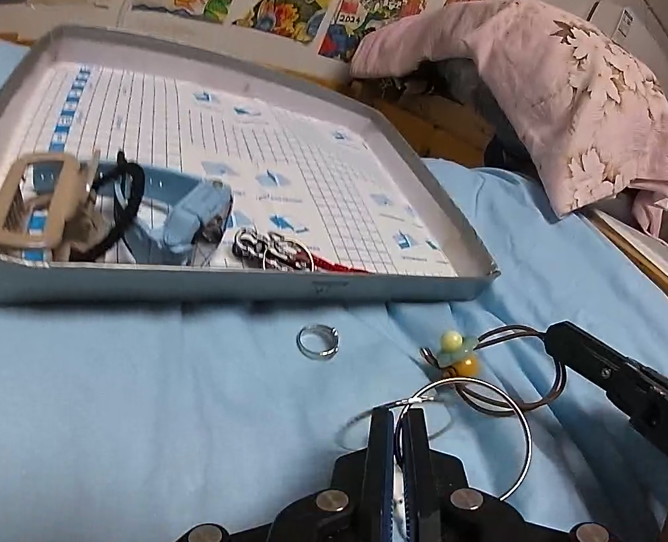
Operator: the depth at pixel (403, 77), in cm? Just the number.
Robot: 86.0
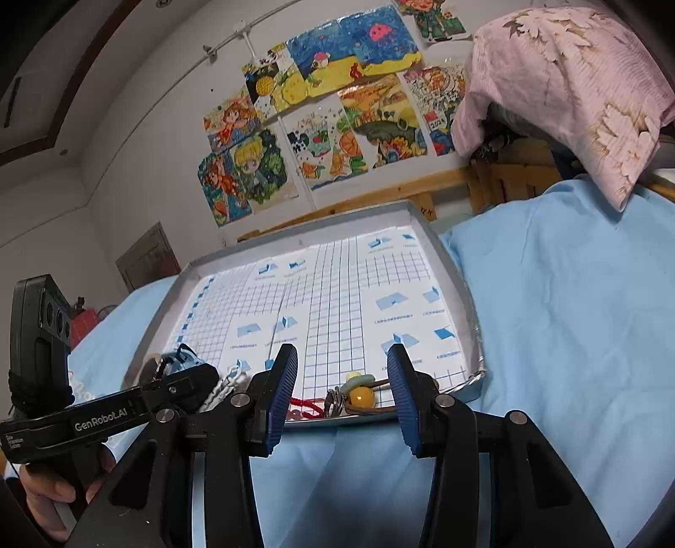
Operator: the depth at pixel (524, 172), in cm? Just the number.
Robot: 49.2
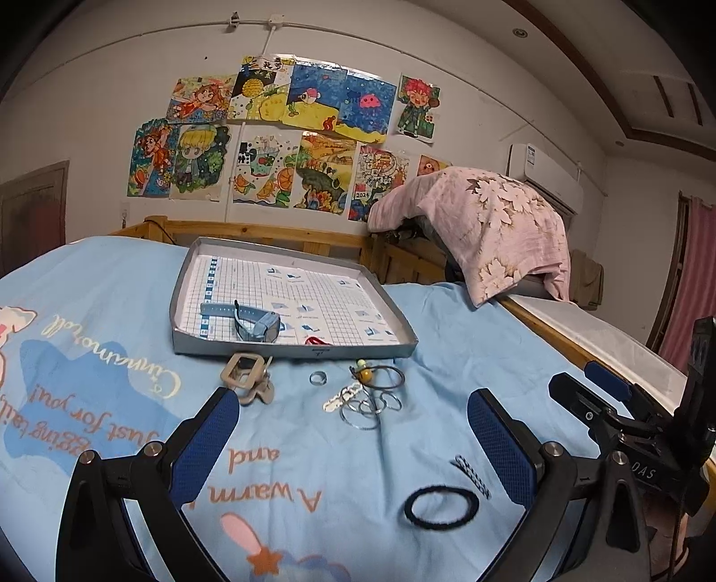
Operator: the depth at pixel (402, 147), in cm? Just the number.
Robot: 115.9
